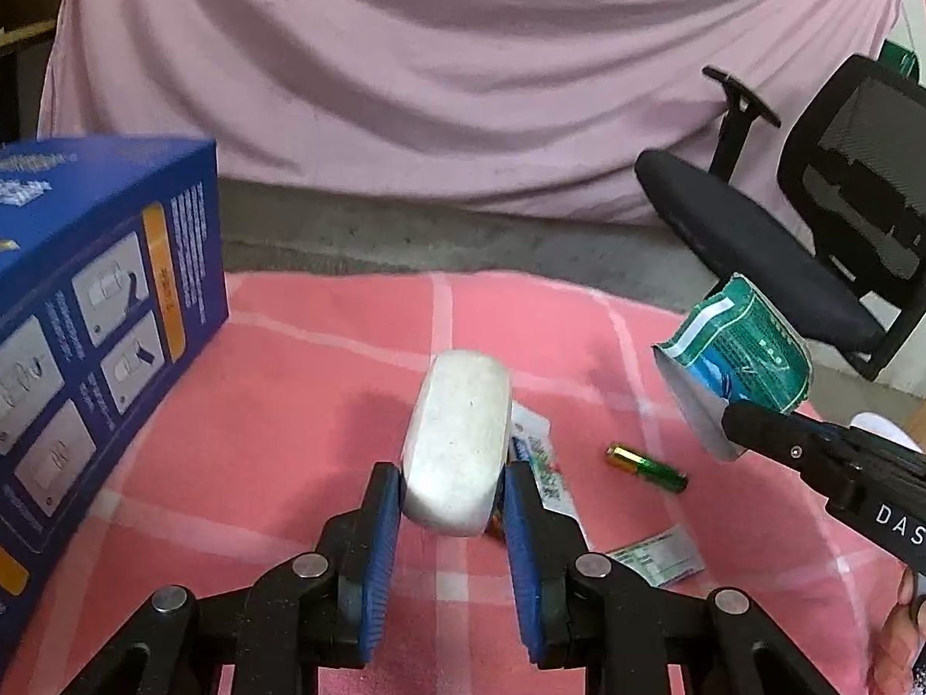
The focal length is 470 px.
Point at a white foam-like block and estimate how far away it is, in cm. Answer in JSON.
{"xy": [454, 454], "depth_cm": 11.8}
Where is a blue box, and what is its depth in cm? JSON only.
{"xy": [46, 378], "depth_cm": 7.7}
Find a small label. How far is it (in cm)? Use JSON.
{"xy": [666, 557], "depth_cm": 15.4}
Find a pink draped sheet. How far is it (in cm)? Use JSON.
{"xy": [467, 22], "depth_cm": 69.6}
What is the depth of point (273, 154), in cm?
80.5
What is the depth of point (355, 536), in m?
0.086
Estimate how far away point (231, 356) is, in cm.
16.9
